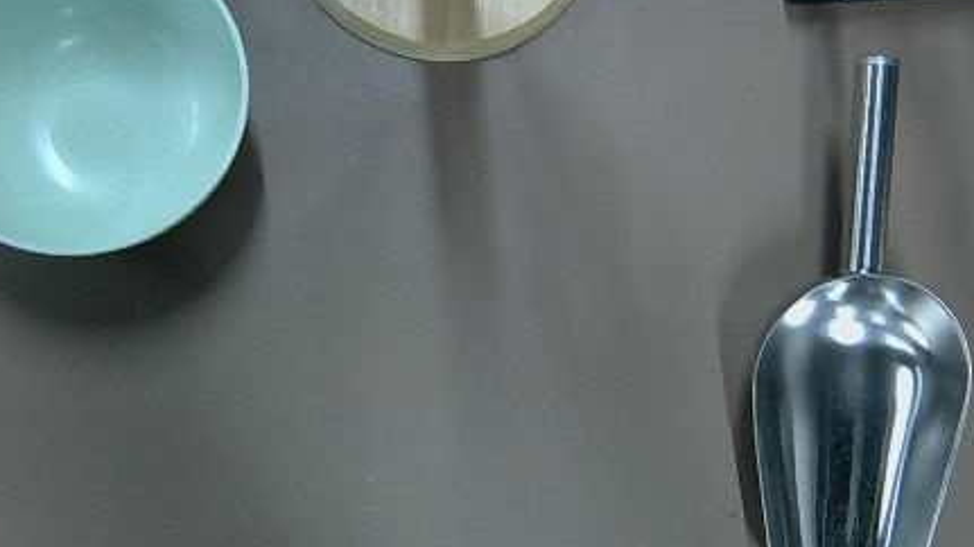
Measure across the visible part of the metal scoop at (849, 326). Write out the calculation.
Physical size ≈ 8.4 cm
Opposite edges: (784, 309), (969, 359)
Apparent size = √((969 − 784)² + (359 − 309)²) = 192 px
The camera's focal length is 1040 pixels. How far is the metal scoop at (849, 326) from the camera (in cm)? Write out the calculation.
Depth = focal length × physical size / apparent size = 1040 × 8.4 / 192 = 45.5 cm
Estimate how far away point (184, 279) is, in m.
0.462
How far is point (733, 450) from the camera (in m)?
0.479
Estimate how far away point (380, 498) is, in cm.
46.1
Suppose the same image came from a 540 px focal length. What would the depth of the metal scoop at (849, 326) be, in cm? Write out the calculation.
Depth = focal length × physical size / apparent size = 540 × 8.4 / 192 = 23.6 cm
